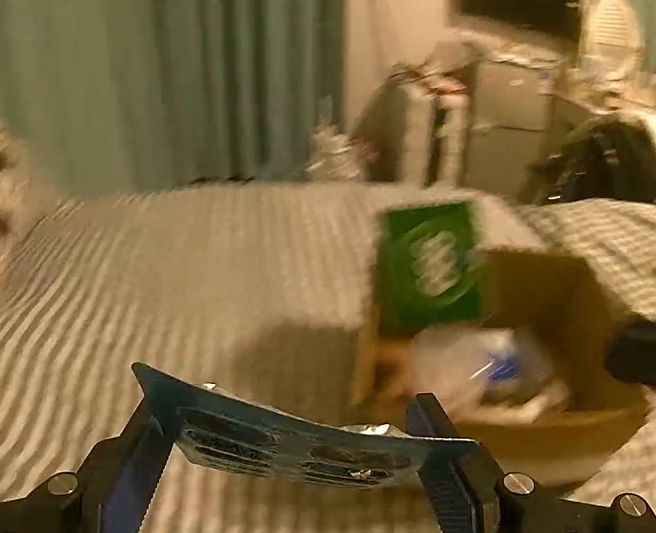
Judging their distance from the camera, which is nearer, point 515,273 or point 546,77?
point 515,273

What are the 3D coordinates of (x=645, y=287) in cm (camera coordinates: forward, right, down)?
(47.9, 45.1, 2.1)

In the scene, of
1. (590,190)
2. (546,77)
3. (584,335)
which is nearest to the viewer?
(584,335)

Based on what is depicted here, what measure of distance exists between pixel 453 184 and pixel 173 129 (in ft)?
4.752

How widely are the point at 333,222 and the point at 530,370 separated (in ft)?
1.101

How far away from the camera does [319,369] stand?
0.393 meters

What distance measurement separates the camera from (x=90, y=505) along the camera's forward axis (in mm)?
59

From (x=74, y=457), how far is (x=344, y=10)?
2.163 meters

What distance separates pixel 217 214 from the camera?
2.011 feet

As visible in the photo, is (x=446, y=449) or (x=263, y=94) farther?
(x=263, y=94)

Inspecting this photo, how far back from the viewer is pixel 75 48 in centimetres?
103.2

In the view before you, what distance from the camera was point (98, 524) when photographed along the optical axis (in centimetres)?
5.6

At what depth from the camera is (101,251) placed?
1.738ft

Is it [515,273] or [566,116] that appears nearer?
[515,273]

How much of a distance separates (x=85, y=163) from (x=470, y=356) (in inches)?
51.50

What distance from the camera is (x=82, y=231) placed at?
574mm

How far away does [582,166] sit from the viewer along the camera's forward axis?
1241 mm

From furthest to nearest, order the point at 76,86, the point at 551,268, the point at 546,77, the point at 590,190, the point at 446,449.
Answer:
1. the point at 546,77
2. the point at 590,190
3. the point at 76,86
4. the point at 551,268
5. the point at 446,449

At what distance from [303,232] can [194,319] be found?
201mm

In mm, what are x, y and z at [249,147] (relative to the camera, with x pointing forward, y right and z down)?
(2238, -415, -648)

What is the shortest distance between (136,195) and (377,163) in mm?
1519

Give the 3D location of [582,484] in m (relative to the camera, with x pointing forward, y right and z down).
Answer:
(0.283, 0.224, 0.180)

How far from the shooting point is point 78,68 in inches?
42.08
